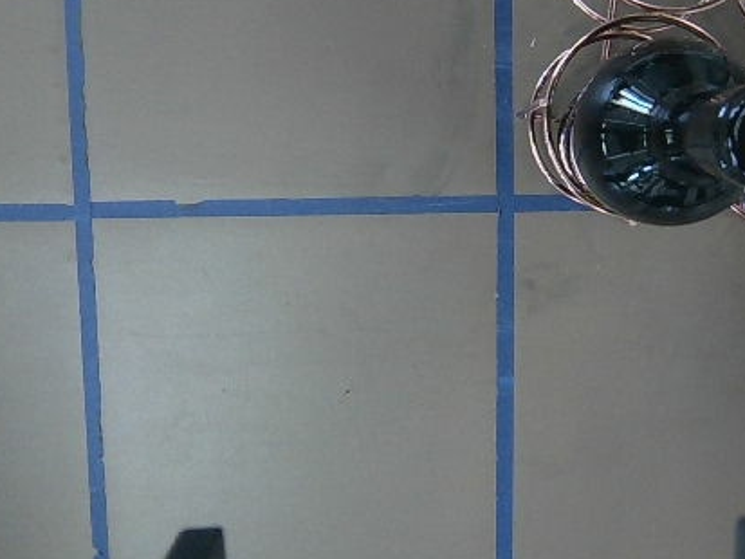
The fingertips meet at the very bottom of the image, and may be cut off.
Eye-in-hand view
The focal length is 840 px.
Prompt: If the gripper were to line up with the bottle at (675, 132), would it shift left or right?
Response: right

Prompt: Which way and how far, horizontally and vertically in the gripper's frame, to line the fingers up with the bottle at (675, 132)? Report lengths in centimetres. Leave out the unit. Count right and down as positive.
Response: [7.4, -7.7]

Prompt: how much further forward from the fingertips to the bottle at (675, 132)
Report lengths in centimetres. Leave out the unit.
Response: 12.5

